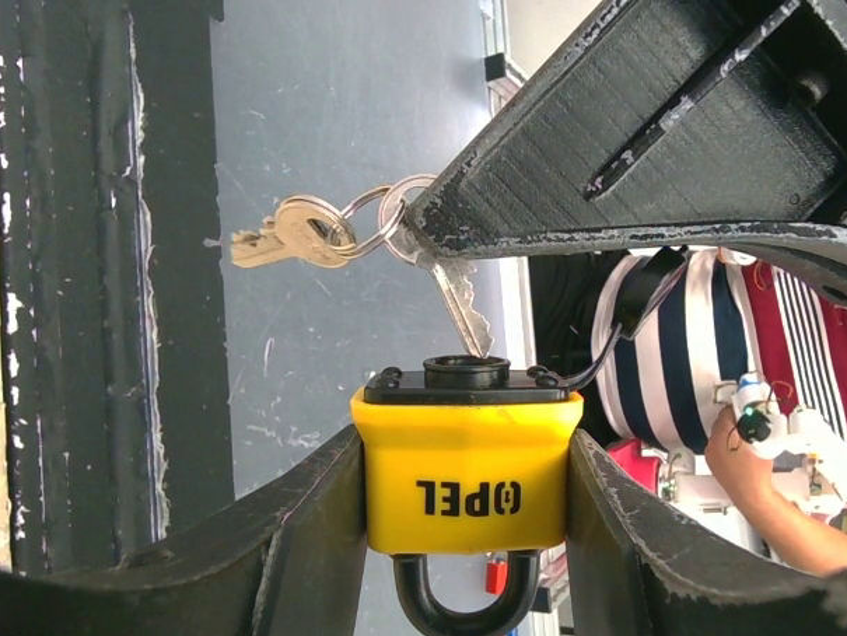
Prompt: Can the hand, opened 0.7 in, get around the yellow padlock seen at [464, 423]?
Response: no

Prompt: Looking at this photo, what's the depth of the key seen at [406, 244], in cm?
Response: 12 cm

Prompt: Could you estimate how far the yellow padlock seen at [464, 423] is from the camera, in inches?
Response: 5 in

